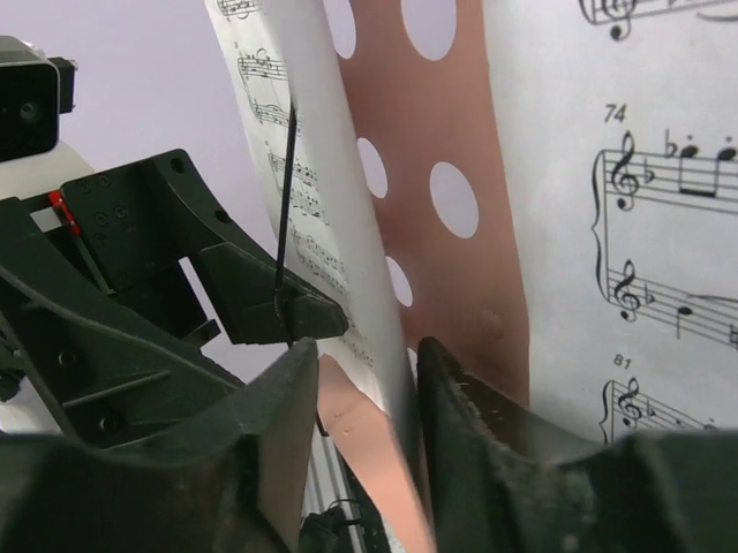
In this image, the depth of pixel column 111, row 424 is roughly 0.188 meters.
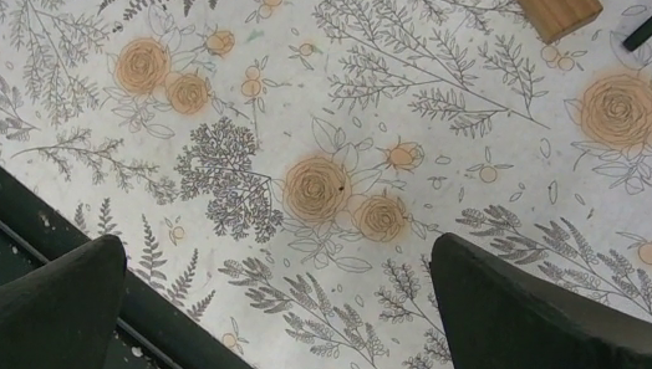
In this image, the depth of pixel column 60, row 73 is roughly 0.362 meters.
